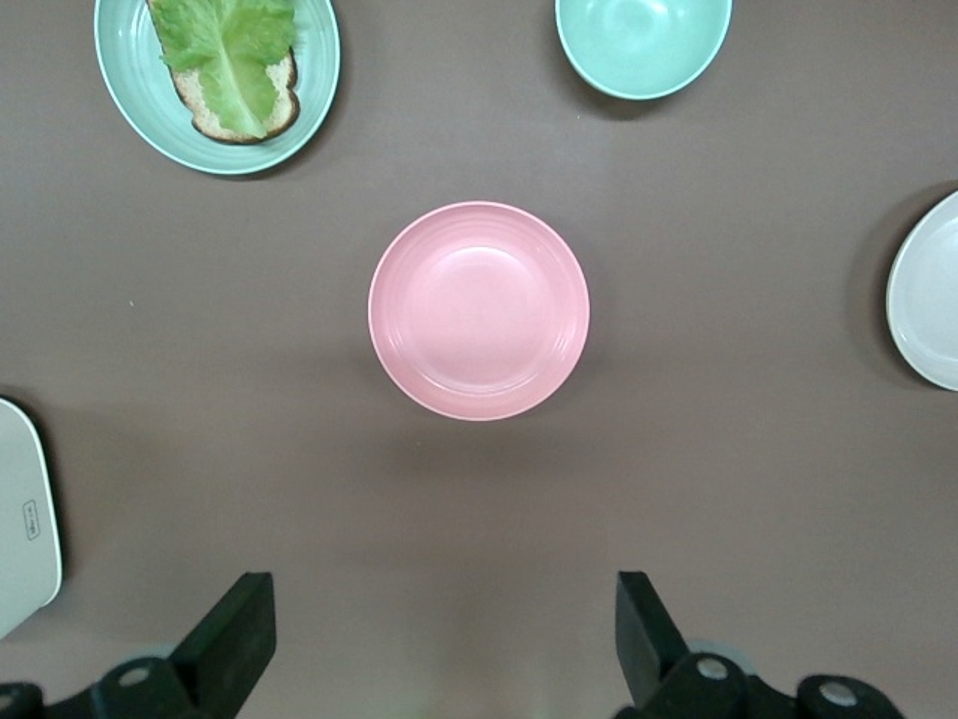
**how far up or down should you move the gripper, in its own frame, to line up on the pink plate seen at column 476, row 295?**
9.4 centimeters up.

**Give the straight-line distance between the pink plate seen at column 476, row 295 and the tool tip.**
39.3 centimeters.

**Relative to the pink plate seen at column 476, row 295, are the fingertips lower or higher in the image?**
Lower.

